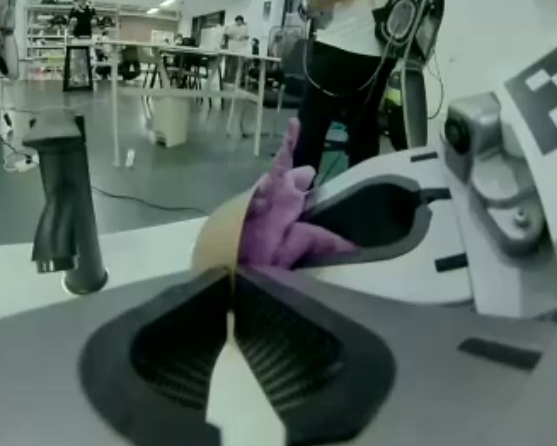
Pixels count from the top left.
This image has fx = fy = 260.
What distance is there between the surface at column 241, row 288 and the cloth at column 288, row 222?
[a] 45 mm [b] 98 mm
[a]
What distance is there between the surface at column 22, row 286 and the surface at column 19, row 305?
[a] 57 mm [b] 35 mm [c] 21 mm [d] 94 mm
[c]
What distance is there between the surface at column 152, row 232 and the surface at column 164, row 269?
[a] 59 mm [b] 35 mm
[a]
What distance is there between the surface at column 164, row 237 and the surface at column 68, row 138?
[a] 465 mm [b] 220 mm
[b]
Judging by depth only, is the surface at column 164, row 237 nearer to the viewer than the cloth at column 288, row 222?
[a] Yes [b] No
[b]
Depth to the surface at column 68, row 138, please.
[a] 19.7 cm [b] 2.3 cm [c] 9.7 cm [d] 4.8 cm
[c]
